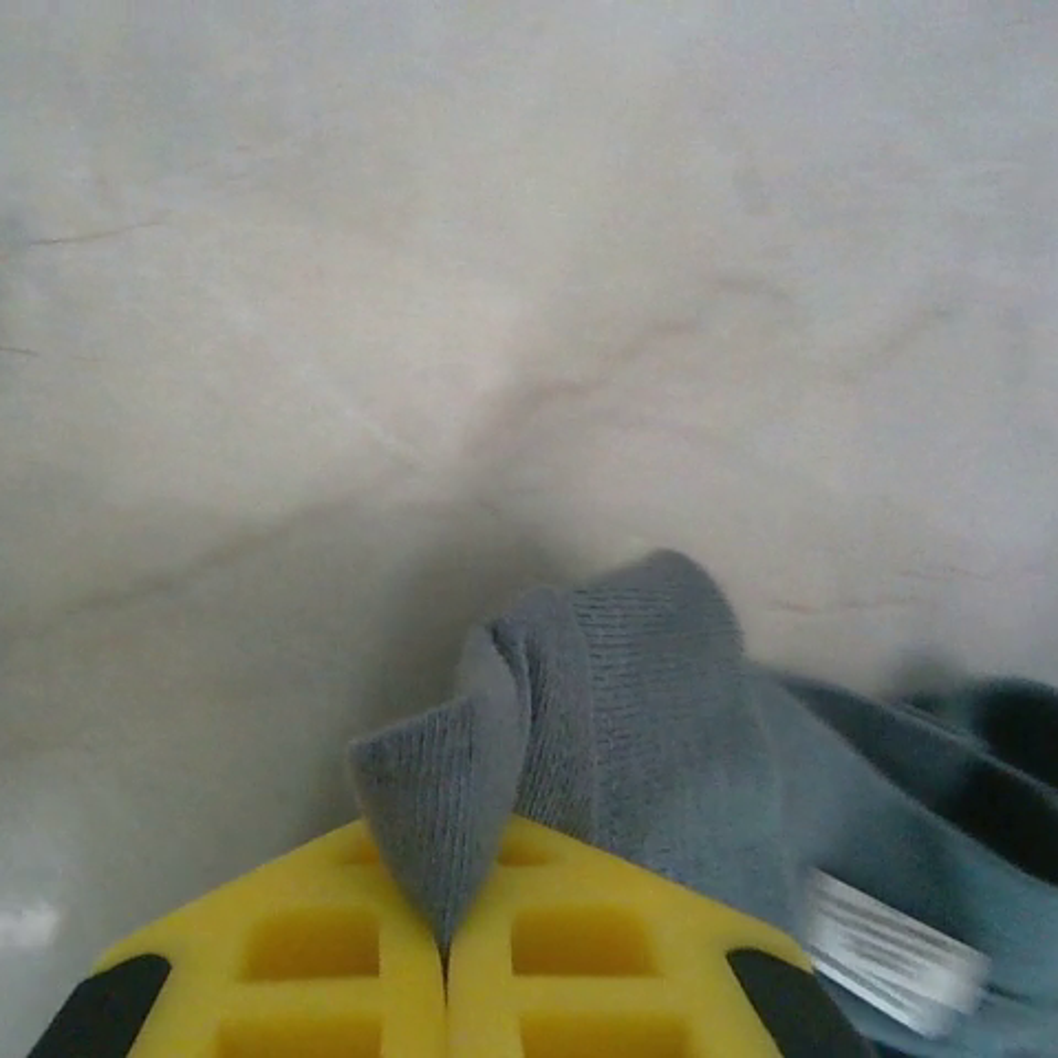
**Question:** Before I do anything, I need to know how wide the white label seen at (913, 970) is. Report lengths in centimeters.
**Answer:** That'd be about 1.6 cm.

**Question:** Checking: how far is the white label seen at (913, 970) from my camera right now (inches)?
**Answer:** Somewhere near 5.5 in.

